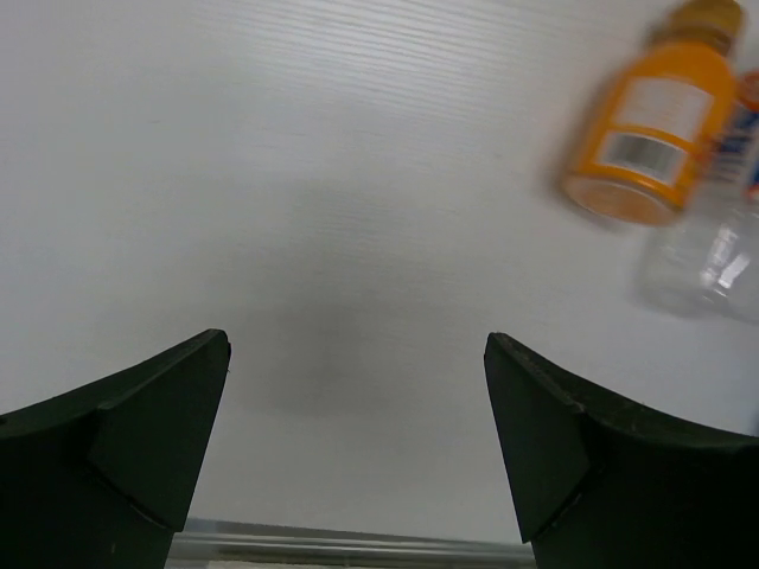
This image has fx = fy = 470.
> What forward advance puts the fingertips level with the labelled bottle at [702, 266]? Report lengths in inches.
5.3 in
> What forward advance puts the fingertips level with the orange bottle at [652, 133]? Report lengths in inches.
4.9 in
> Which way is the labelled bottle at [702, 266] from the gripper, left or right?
Right
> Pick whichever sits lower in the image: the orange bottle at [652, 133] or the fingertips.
The fingertips
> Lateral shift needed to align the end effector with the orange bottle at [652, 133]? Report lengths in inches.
Right by 5.7 in
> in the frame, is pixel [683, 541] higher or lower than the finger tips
Lower
